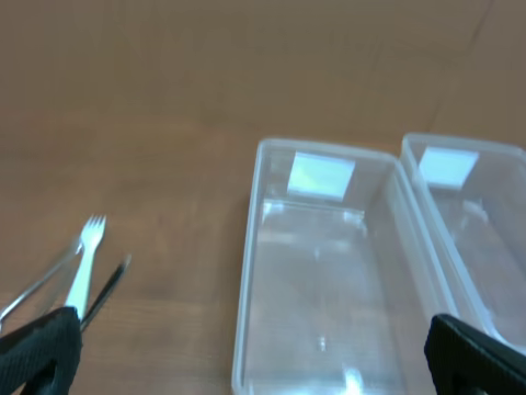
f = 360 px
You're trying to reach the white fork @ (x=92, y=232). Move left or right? left
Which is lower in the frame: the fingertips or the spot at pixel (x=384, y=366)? the spot at pixel (x=384, y=366)
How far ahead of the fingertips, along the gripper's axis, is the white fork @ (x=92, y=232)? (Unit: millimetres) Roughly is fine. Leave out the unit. 303
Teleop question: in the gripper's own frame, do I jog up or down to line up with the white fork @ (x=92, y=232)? down
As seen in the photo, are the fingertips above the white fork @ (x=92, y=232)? no
